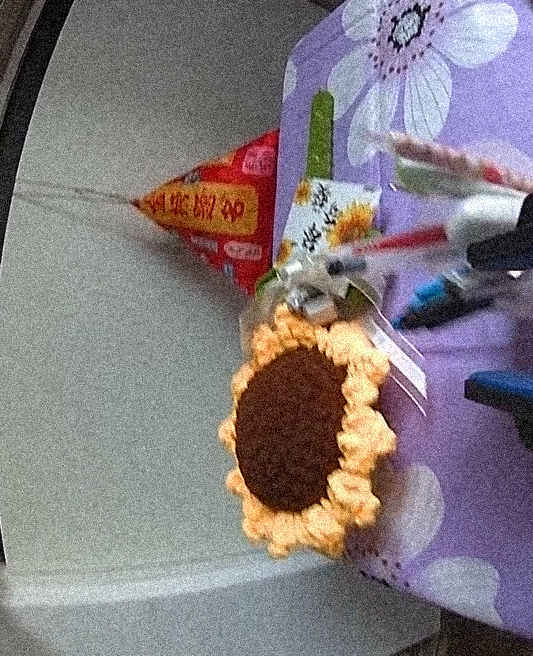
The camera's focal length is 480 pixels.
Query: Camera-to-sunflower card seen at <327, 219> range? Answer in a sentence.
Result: From the look of it, the sunflower card seen at <327, 219> is 15.5 inches from the camera.
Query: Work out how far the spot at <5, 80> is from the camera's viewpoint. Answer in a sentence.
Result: From the viewpoint of this photo, the spot at <5, 80> is 23.0 inches away.
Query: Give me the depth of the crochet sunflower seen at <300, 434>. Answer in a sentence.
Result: The crochet sunflower seen at <300, 434> is at a depth of 13.2 inches.
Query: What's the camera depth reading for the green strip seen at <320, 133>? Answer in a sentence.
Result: Looking through the camera, the green strip seen at <320, 133> is about 17.2 inches away.
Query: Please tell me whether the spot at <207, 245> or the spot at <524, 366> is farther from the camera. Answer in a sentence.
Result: Seen from the camera, of the spot at <207, 245> and the spot at <524, 366> the further one is the spot at <207, 245>.
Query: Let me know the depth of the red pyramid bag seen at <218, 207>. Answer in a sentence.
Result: From the lens, the red pyramid bag seen at <218, 207> is about 22.7 inches away.
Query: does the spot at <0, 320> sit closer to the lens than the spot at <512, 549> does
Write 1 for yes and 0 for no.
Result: 0
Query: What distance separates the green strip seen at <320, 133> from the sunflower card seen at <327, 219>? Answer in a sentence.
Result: The real-world distance between the green strip seen at <320, 133> and the sunflower card seen at <327, 219> is approximately 4.2 inches.
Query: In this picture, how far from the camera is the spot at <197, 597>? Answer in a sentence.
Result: The distance between the lens and the spot at <197, 597> is 22.6 inches.
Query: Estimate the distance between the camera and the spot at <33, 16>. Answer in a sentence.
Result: The spot at <33, 16> is at a depth of 23.7 inches.
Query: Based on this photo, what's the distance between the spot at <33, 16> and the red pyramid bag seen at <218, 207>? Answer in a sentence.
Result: The straight-line distance between the spot at <33, 16> and the red pyramid bag seen at <218, 207> is 19.6 inches.
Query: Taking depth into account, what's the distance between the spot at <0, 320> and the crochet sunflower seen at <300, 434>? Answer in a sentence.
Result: As the crow flies, the spot at <0, 320> to the crochet sunflower seen at <300, 434> is 17.4 inches.
